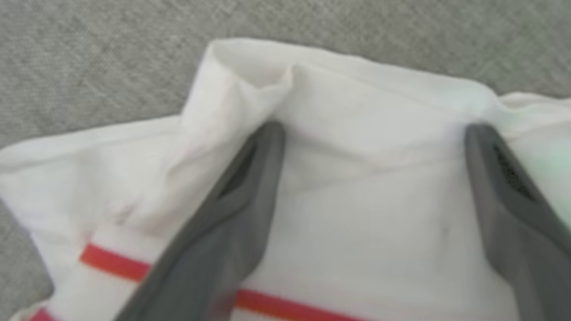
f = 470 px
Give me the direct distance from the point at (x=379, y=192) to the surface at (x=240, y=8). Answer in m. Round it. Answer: 0.05
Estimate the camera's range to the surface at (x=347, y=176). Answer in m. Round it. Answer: 0.10
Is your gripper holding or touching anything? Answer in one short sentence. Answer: Your open fingers are over the crumpled material and seem to be at or against it, but nothing is clearly gripped between them.
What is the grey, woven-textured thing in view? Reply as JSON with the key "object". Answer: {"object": "grey textured surface, like cloth or upholstery"}
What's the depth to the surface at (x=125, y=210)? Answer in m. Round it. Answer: 0.11
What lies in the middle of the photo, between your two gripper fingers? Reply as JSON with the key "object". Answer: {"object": "white fabric"}
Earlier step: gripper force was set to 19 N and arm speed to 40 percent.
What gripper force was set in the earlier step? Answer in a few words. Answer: 19 N
